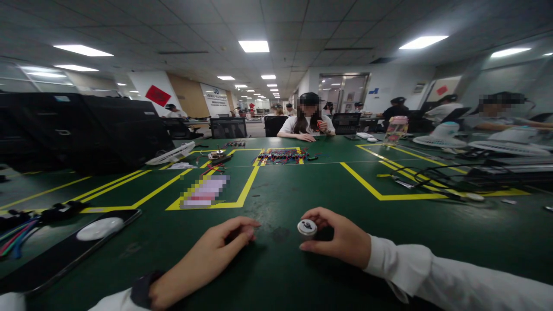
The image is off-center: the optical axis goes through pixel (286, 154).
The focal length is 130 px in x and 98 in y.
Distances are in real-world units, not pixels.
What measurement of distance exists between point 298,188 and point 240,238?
235 millimetres

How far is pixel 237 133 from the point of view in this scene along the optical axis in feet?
12.928

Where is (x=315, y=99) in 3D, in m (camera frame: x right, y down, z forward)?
(0.239, -0.604, 1.098)

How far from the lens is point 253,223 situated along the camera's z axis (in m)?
0.236

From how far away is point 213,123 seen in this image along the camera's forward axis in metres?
1.867

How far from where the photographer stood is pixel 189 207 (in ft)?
1.127

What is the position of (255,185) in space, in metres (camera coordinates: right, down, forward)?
(-0.101, 0.134, 0.438)

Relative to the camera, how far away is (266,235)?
0.853 feet

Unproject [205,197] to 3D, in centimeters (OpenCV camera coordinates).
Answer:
(-22.6, 16.2, 37.7)

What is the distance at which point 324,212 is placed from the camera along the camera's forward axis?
0.238 meters

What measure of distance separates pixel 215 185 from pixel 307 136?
74.5 cm

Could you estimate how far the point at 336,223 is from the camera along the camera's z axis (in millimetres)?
217

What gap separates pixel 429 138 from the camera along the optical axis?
2.676ft

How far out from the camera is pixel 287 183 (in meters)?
0.444
